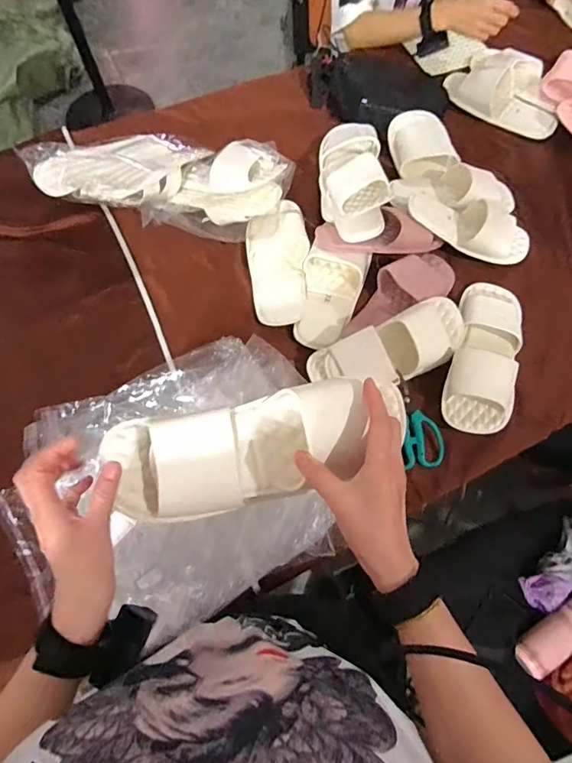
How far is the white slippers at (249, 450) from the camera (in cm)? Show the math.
Opposite edges: (100, 461), (365, 405)
True size across the view ≈ 26.1 cm
Apparent size = √((365 - 100)² + (461 - 405)²) = 271 px
Focal length ≈ 450 px
Depth = focal length × true size / apparent size = 450 × 26.1 / 271 = 43.3 cm
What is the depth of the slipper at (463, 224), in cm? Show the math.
Opposite edges: (408, 204), (529, 245)
True size across the view ≈ 23.0 cm
Apparent size = √((529 - 408)² + (245 - 204)²) = 128 px
Depth = focal length × true size / apparent size = 450 × 23.0 / 128 = 80.9 cm
